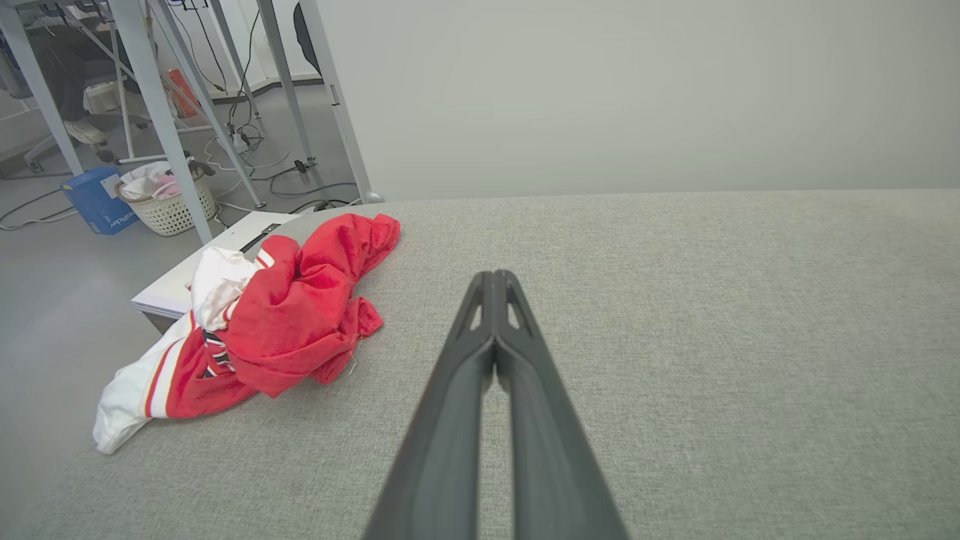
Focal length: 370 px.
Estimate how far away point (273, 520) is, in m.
0.199
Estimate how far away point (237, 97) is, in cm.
238.2
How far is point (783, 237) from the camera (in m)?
0.339
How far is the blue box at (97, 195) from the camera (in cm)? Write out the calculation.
Actual size ≈ 22.1 cm
Opposite edges: (87, 171), (114, 233)
Size in the image = √((114 - 87)² + (233 - 171)²) = 68 px
Depth = focal length · actual size / size in the image = 370 · 22.1 / 68 = 120.3 cm
